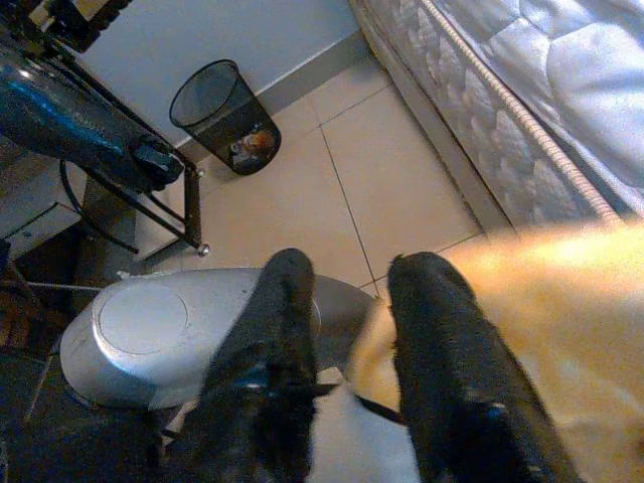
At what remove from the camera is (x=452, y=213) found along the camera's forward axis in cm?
90.1

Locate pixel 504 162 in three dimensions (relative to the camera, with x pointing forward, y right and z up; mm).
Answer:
(435, 196, 83)

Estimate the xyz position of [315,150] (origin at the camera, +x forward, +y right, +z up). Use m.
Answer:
(1.211, -0.019, 0.265)

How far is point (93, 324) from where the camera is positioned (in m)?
0.250

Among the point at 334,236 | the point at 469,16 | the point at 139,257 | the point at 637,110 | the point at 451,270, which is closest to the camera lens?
the point at 451,270

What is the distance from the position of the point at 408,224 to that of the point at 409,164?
0.170m

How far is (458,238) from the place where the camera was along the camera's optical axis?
872mm

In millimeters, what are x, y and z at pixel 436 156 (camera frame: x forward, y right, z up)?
(986, 278, 201)

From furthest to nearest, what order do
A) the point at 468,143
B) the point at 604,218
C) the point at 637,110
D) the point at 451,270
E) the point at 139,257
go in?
the point at 139,257 > the point at 468,143 > the point at 604,218 > the point at 637,110 > the point at 451,270

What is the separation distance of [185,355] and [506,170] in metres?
0.370

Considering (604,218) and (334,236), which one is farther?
(334,236)

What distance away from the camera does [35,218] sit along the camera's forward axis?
1032mm

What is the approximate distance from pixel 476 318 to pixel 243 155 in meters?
1.267

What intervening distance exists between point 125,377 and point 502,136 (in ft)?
1.279

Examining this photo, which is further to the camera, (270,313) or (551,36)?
(551,36)

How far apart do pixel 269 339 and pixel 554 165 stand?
321mm

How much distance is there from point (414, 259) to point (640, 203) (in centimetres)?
21.6

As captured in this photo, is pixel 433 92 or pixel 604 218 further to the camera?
pixel 433 92

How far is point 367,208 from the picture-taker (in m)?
1.014

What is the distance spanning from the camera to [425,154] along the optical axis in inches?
39.41

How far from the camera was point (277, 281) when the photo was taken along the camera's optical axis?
8.1 centimetres

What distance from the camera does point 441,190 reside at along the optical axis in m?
0.937

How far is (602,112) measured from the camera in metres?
0.247
